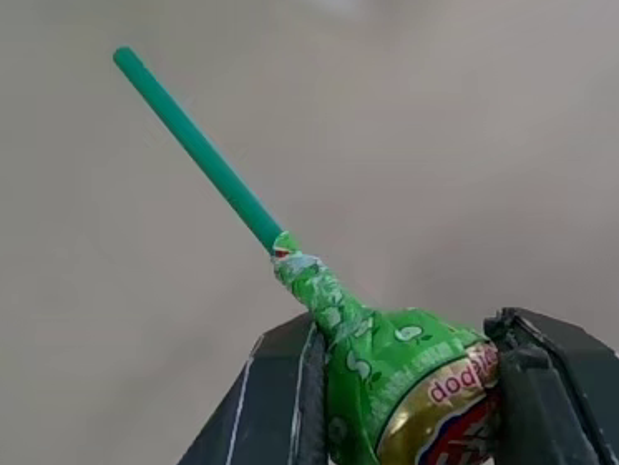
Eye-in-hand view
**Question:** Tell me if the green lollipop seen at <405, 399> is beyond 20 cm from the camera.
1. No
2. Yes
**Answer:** 1

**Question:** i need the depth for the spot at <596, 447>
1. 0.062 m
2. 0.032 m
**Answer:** 1

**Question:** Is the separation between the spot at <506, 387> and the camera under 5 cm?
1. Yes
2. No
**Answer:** 2

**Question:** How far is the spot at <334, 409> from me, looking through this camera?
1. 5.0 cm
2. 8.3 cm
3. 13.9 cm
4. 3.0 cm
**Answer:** 2

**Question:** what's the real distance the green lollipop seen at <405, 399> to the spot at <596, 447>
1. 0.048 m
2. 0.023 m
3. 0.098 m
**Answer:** 2

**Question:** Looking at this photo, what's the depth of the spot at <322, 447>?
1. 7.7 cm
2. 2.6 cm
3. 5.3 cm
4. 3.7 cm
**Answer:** 1

